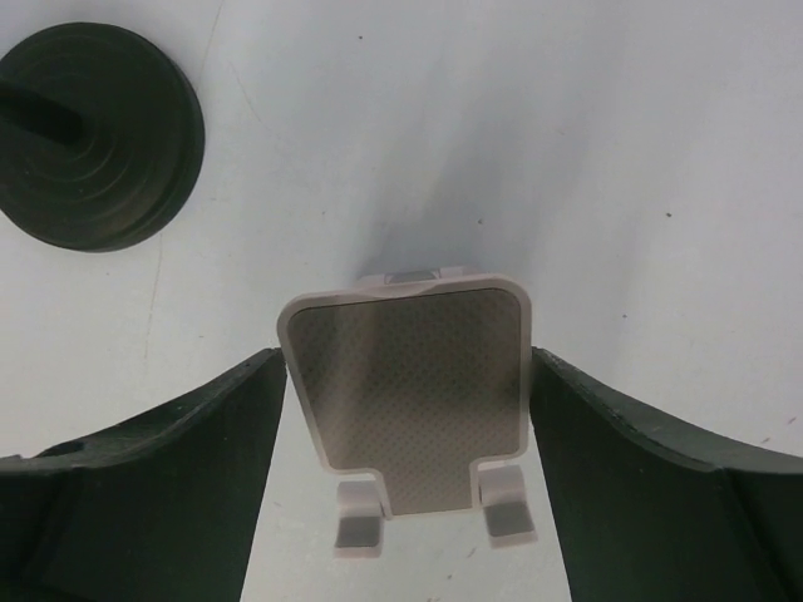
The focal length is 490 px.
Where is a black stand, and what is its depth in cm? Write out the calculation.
Pixel: (102, 119)
Edge pixels: (102, 25), (102, 250)
Size in the image = 250 − 25 = 225 px
True size ≈ 10.8 cm
Depth = focal length × true size / size in the image = 490 × 10.8 / 225 = 23.5 cm
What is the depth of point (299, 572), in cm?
23.8
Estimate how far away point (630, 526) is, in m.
0.079
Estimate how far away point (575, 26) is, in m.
0.235
